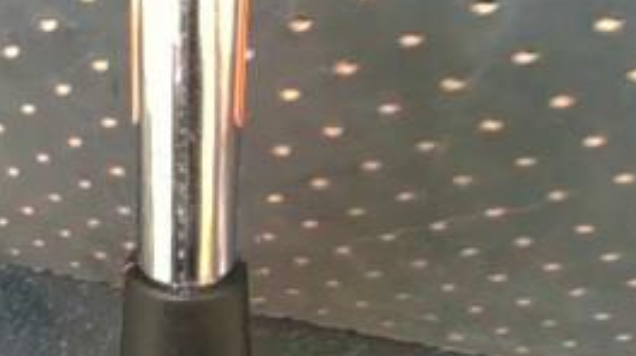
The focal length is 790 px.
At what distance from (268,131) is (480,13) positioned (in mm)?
69

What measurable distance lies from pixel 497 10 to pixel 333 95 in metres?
0.047

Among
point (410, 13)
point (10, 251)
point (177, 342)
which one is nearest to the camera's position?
point (177, 342)

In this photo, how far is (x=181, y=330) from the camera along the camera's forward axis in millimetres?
77

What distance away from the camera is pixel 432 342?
12.68 inches

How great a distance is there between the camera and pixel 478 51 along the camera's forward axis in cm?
18.7

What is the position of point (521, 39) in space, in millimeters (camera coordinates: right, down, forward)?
(43, -30, 183)

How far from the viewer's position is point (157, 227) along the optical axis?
75mm

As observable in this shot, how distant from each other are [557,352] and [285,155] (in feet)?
0.484

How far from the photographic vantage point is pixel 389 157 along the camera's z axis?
22.4cm

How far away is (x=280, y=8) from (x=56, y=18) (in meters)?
0.058

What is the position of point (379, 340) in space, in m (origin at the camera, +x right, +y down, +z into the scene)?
(0.023, 0.066, 0.326)

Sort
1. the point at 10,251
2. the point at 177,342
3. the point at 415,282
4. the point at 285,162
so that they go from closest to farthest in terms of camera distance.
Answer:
1. the point at 177,342
2. the point at 285,162
3. the point at 415,282
4. the point at 10,251

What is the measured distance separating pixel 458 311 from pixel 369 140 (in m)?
0.104

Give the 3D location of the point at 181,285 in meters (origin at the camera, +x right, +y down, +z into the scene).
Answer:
(-0.014, 0.011, 0.077)

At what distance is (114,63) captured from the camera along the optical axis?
0.677 ft

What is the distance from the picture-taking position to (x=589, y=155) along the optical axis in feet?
0.697

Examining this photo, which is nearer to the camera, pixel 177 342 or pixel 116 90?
pixel 177 342

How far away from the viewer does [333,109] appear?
8.28 inches

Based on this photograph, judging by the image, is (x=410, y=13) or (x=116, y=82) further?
(x=116, y=82)

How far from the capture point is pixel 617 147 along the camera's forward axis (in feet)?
0.687

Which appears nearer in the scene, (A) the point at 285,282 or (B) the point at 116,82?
(B) the point at 116,82
